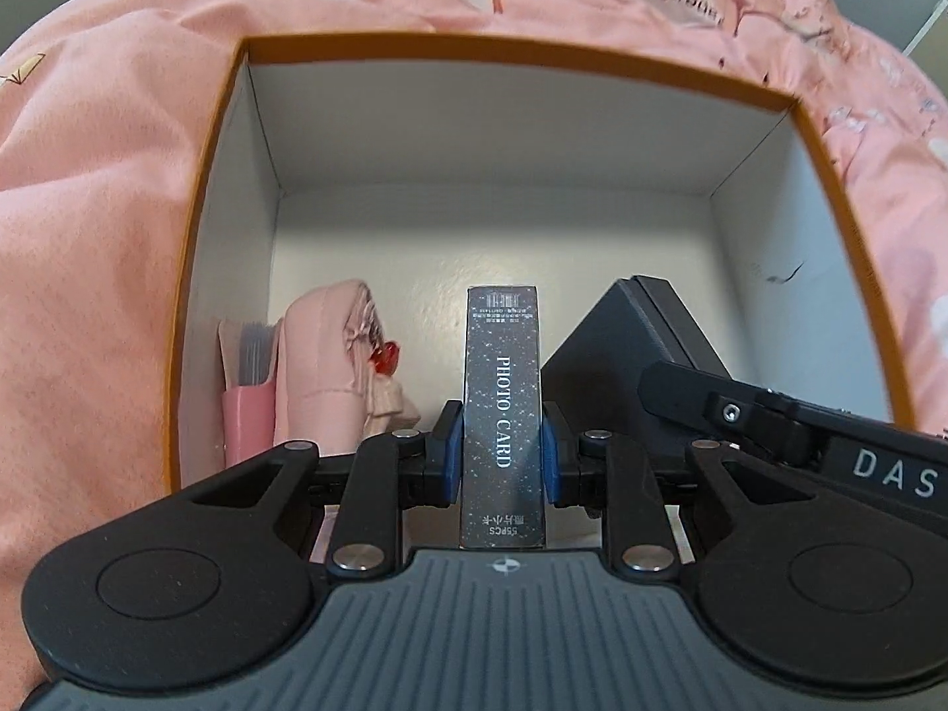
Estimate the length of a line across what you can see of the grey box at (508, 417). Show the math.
Physical span ≈ 2.2 cm
Endpoints: (463, 417), (541, 417)
Span in pixels = 541 - 463 = 78 px
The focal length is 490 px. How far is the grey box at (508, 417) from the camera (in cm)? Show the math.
Depth = focal length × physical span / span in pixels = 490 × 2.2 / 78 = 13.8 cm
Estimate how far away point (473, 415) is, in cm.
13.7
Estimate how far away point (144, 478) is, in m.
0.121
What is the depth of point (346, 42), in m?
0.182
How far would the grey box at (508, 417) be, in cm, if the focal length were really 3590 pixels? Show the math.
Depth = focal length × physical span / span in pixels = 3590 × 2.2 / 78 = 101.3 cm
